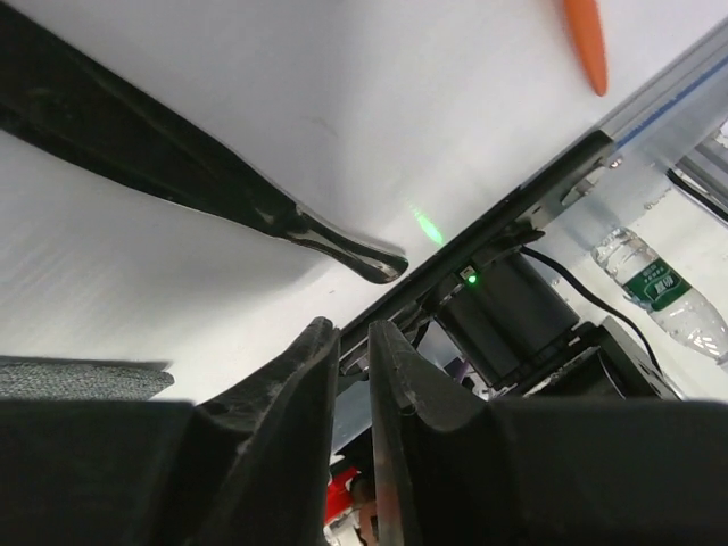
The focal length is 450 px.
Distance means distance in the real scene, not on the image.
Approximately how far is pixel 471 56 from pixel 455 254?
0.447 feet

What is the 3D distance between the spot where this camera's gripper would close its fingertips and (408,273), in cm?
9.4

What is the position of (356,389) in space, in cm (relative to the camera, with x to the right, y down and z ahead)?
(-0.4, 10.2, 38.0)

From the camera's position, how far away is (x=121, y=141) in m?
0.072

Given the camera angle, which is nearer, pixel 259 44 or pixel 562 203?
pixel 259 44

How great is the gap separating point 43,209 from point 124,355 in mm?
63

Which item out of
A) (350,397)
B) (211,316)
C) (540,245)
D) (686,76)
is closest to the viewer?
(211,316)

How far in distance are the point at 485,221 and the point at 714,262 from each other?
2.263 metres

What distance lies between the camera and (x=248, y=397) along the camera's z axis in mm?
79

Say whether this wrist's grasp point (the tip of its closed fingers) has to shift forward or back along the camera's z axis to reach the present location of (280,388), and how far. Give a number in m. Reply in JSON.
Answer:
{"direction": "back", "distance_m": 0.065}

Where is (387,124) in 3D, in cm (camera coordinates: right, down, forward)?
(0.7, -3.7, 11.3)

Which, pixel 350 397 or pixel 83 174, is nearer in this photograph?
pixel 83 174

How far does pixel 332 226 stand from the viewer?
137mm

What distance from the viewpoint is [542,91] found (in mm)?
151

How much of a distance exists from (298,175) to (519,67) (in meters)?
0.074

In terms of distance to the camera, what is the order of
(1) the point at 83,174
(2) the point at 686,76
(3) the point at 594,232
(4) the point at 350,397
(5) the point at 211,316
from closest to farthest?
1. (1) the point at 83,174
2. (5) the point at 211,316
3. (2) the point at 686,76
4. (4) the point at 350,397
5. (3) the point at 594,232

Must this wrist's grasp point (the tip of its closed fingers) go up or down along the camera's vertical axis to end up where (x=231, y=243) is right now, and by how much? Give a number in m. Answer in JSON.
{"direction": "up", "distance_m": 0.025}

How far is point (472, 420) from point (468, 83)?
108mm

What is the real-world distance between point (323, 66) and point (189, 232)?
47mm

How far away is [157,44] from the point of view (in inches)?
2.53

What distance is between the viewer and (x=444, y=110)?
12.4 cm

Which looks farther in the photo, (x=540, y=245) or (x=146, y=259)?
(x=540, y=245)

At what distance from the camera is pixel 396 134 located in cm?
11.9

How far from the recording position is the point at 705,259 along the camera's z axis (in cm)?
195.9

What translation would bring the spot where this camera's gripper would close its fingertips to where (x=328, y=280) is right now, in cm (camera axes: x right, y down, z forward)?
(-1.0, -1.5, 2.1)

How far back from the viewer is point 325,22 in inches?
3.08

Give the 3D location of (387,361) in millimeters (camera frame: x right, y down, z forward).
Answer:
(6, 21, 101)
